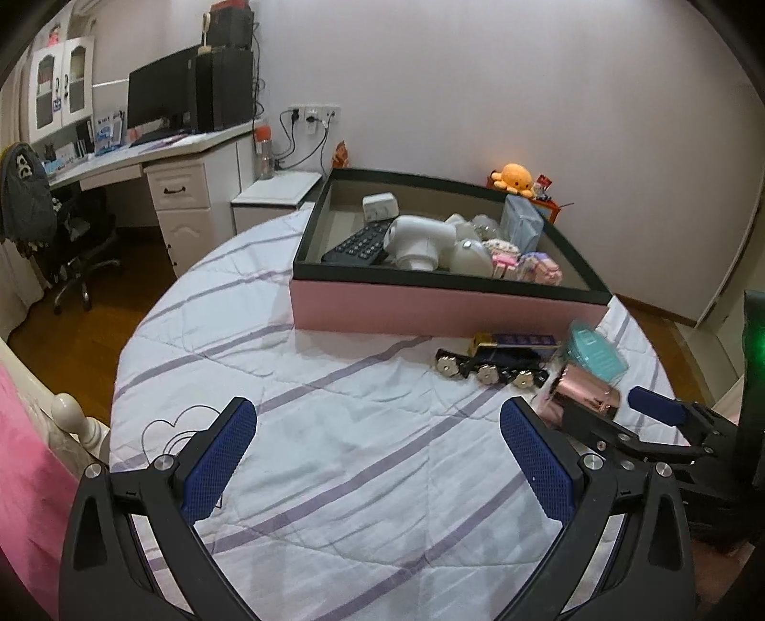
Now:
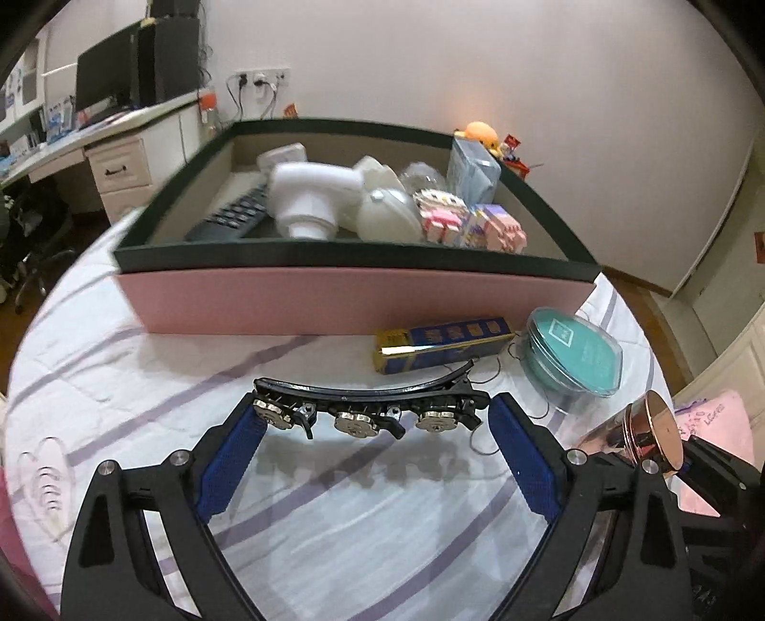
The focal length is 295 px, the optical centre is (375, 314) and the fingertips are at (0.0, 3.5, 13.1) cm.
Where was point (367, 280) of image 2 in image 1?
[468, 299]
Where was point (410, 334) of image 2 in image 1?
[495, 337]
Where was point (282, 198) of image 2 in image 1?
[404, 241]
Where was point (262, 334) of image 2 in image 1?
[393, 333]
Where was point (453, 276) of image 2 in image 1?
[521, 299]
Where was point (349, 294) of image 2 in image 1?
[456, 309]
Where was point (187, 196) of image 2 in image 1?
[317, 229]
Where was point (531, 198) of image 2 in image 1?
[566, 247]
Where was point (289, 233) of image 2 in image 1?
[408, 266]
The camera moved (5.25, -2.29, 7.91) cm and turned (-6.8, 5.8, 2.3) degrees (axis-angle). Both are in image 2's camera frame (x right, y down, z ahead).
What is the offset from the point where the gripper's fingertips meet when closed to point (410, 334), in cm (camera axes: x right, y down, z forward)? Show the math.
In image 1: (495, 337)
Lens distortion: too large to triangulate
Estimated depth ≈ 14.5 cm
Right of the camera = (x - centre x) · depth / focal length = (410 - 375) · 14.5 / 295 = 1.7 cm
Down from the camera = (y - centre y) · depth / focal length = (334 - 314) · 14.5 / 295 = 1.0 cm
Offset = (right, down, depth) - fingertips = (1.7, 1.0, 14.5) - (0.0, 3.5, 13.1) = (1.7, -2.5, 1.4) cm
If I closed now, would that point be between the fingertips? no
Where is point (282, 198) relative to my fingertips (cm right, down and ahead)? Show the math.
In image 1: (404, 241)
Lens distortion: too large to triangulate
Estimated depth ≈ 16.2 cm
Right of the camera ≈ -5.6 cm
Down from the camera ≈ -7.0 cm
Offset = (right, down, depth) - fingertips = (-5.6, -7.0, 16.2) - (0.0, 3.5, 13.1) = (-5.6, -10.5, 3.1) cm
If I closed now, would that point be between the fingertips? no
